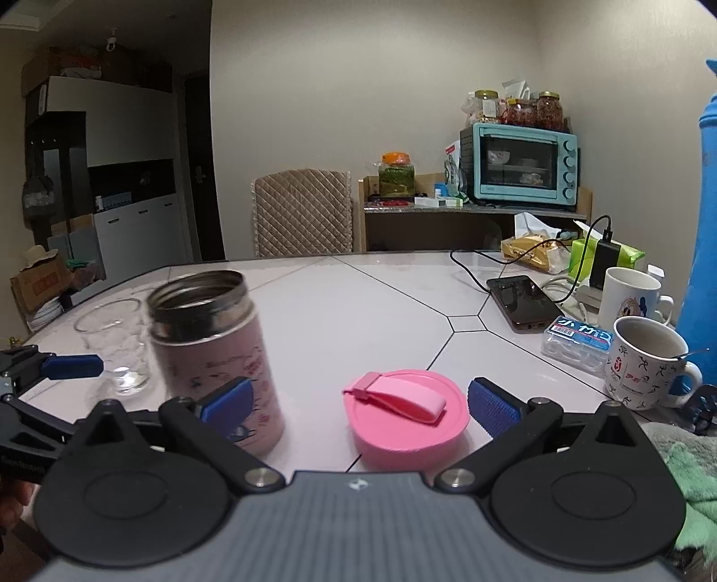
I need to know which of pixel [173, 289] and pixel [119, 220] is farther from the camera. Answer: It would be pixel [119, 220].
Report the depth value at pixel [196, 135]. (Unit: inches) No need to be exact. Answer: That's 103 inches.
which one is more distant pixel [555, 441] or pixel [222, 325] Answer: Pixel [222, 325] is further away.
How far off is pixel [196, 135] from pixel [119, 220]? (Unit: inches) No need to be exact. Answer: Somewhere around 47 inches.
